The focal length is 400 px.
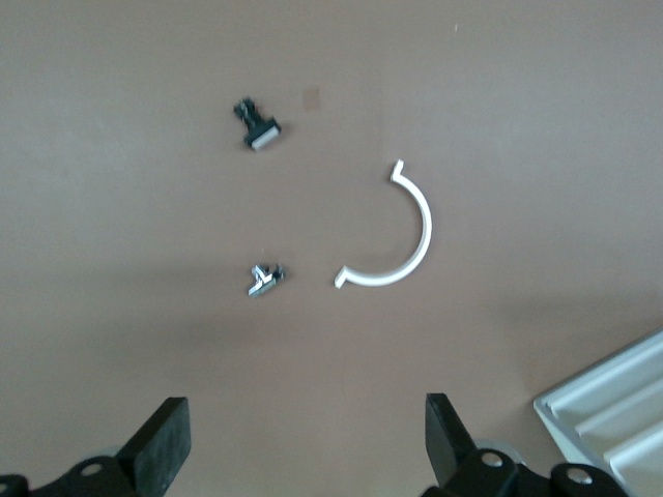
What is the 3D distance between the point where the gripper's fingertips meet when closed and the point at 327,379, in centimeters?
47.3

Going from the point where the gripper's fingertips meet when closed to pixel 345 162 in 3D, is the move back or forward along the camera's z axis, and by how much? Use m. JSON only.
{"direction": "forward", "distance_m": 0.402}

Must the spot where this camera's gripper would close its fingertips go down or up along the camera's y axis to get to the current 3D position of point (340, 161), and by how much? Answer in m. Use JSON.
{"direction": "up", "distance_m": 0.192}

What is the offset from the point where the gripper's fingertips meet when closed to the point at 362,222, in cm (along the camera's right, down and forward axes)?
(5.0, -10.7, 41.5)

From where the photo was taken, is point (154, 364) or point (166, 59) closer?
point (166, 59)

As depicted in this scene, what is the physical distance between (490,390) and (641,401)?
0.623 ft

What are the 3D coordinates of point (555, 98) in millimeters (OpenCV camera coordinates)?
(306, -214, 552)

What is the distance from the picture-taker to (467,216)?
1.894 ft

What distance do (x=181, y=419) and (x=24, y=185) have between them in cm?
59.8

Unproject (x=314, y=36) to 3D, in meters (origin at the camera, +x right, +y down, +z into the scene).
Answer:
(-0.028, -0.293, 0.540)

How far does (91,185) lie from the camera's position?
571 millimetres

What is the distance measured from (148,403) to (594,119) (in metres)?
0.781

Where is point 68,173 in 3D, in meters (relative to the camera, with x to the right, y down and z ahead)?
(-0.379, -0.114, 0.568)

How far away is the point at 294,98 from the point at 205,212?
0.670ft

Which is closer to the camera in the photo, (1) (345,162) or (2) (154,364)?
(1) (345,162)

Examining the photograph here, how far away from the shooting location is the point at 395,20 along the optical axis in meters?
0.536

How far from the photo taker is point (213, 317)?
60.2 centimetres

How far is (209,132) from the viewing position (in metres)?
0.559

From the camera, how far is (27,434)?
0.633 m

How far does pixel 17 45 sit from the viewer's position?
541mm

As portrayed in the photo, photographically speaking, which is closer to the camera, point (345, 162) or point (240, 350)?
point (345, 162)

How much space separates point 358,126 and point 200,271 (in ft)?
1.017

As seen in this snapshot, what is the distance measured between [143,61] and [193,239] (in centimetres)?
25.2

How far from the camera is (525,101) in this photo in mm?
552

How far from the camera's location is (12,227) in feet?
1.905
